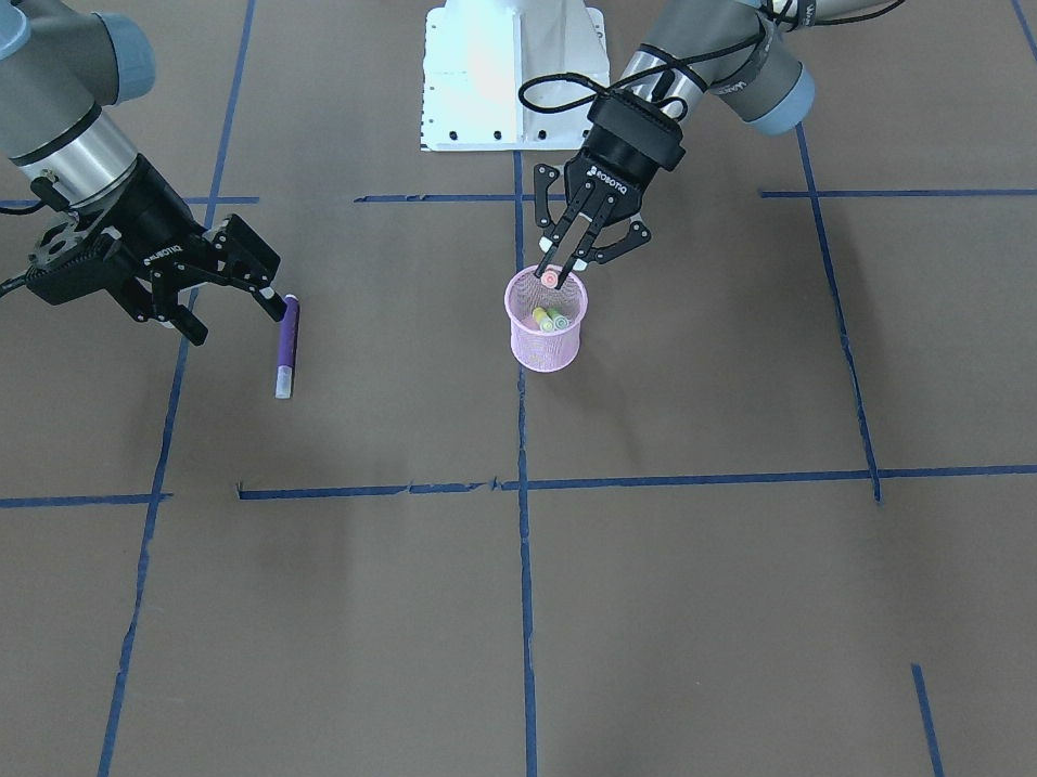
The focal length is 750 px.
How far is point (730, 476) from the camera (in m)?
0.849
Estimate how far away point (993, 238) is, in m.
1.008
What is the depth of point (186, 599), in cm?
77.1
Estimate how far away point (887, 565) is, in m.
0.815
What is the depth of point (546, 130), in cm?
102.1
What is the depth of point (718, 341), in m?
0.922
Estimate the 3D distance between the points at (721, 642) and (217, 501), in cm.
55.9
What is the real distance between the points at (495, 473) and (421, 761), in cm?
29.7
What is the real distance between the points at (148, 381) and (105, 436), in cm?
7.4
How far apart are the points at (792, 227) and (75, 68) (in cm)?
80.3
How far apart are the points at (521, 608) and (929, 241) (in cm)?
71.5
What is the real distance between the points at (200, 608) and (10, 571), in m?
0.206
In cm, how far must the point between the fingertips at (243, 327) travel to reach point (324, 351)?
17.5
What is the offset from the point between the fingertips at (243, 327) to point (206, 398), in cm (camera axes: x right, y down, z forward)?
-10.7, 6.8, 14.6
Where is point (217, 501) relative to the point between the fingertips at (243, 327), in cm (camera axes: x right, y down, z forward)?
-7.2, 17.9, 9.8
